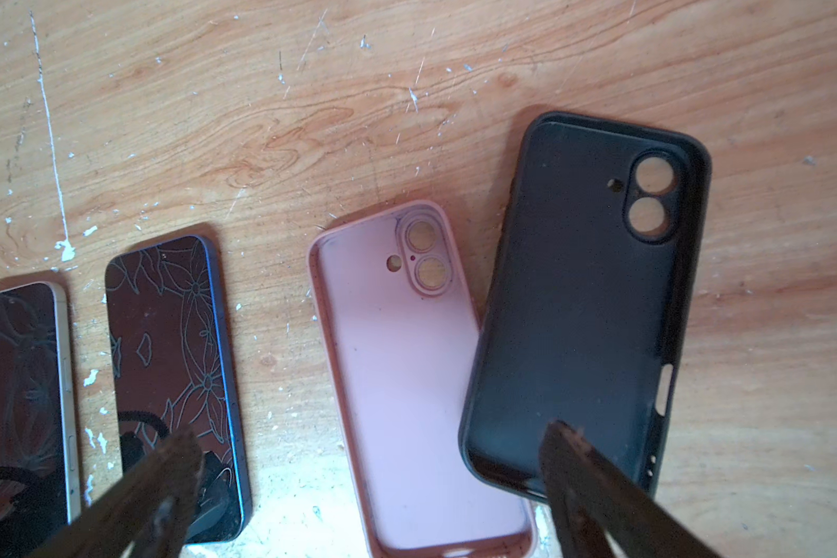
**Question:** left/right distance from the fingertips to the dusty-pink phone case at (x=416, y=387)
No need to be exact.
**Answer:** 2 cm right

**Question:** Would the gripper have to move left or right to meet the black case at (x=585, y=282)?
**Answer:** Right

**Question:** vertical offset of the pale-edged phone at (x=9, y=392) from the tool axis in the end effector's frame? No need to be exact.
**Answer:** 9 cm down

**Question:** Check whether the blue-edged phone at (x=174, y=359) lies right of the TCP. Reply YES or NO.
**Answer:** NO

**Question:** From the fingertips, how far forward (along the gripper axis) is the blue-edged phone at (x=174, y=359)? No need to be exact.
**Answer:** About 8 cm

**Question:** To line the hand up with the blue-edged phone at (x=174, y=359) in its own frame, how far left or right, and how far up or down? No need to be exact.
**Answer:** 11 cm left, then 5 cm down

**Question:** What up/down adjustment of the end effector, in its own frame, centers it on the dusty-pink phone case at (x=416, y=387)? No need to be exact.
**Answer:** 5 cm down

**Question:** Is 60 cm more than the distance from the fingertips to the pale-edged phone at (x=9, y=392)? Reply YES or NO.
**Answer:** YES

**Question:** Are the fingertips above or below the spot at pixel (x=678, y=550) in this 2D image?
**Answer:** Above

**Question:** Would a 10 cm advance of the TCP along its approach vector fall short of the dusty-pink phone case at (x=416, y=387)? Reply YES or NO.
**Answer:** NO

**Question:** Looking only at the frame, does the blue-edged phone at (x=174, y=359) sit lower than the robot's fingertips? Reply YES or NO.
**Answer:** NO

